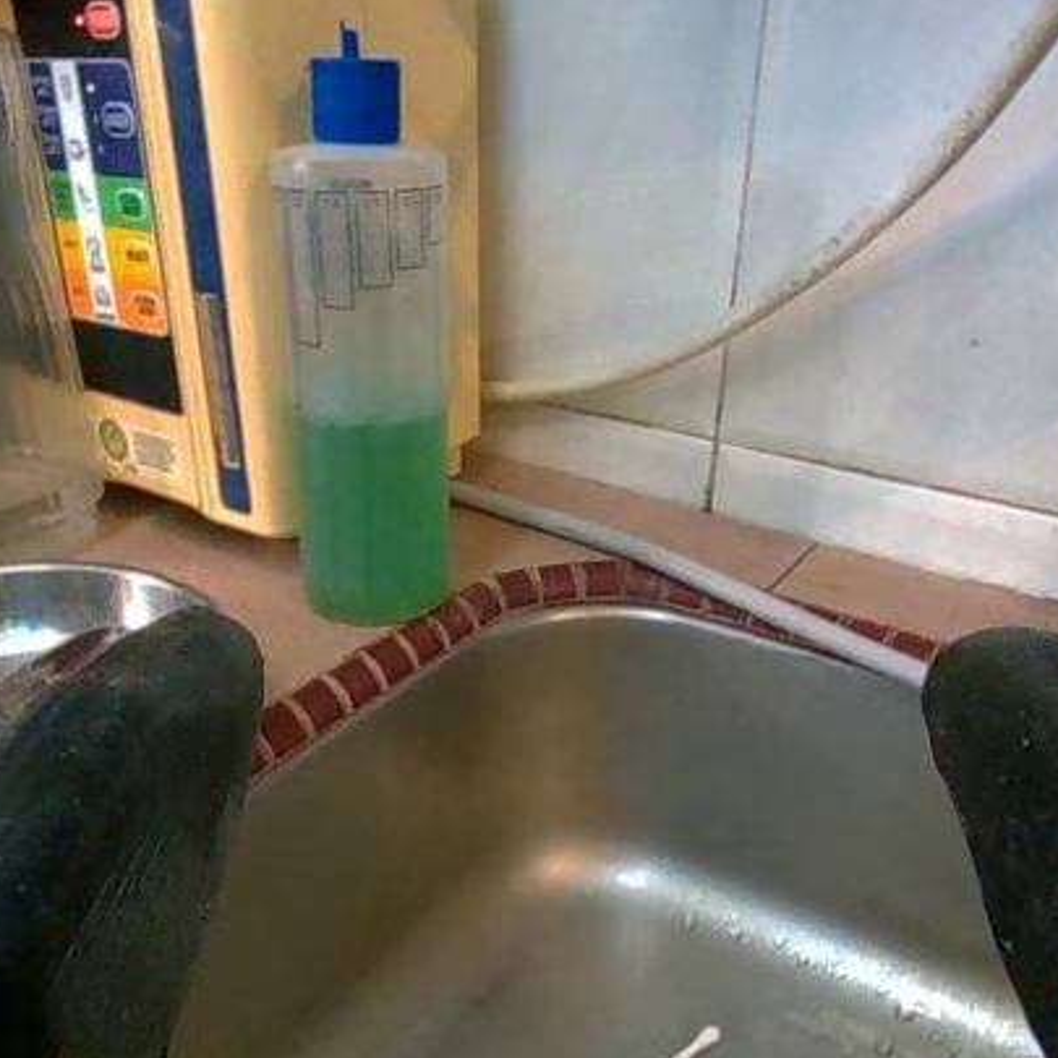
**Question:** Say the depth of the translucent plastic bottle. [millimetres]
**Answer:** About 363 mm.

**Question:** Tell me if the translucent plastic bottle would slide into a 38 mm opening without touching the sides.
**Answer:** No.

**Question:** Need the translucent plastic bottle's length. [millimetres]
**Answer:** Roughly 192 mm.

